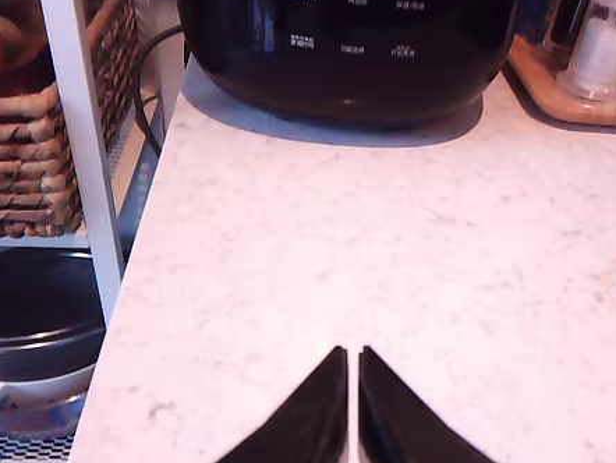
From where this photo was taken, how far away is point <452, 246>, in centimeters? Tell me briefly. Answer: Looking through the camera, point <452, 246> is about 35.6 cm away.
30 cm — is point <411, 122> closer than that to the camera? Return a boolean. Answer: False
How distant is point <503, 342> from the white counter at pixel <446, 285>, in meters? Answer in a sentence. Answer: A straight line from the white counter at pixel <446, 285> to point <503, 342> would be 0.044 m long.
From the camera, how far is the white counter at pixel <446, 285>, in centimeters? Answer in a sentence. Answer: Looking through the camera, the white counter at pixel <446, 285> is about 32.8 cm away.
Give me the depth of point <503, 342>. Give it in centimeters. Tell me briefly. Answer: The distance between the lens and point <503, 342> is 29.7 cm.
